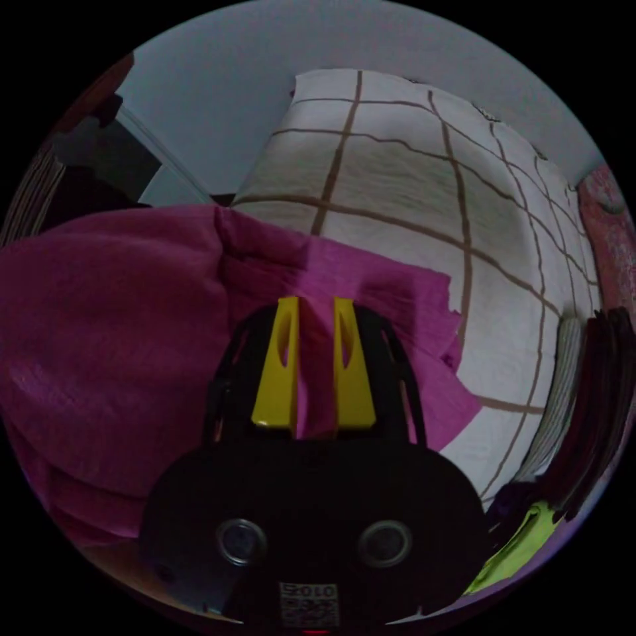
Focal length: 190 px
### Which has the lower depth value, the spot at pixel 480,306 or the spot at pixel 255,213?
spot at pixel 480,306

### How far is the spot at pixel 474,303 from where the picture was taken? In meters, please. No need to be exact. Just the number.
0.23

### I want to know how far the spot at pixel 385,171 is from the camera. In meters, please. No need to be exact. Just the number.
0.25

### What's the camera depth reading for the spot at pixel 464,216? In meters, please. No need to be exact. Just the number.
0.24

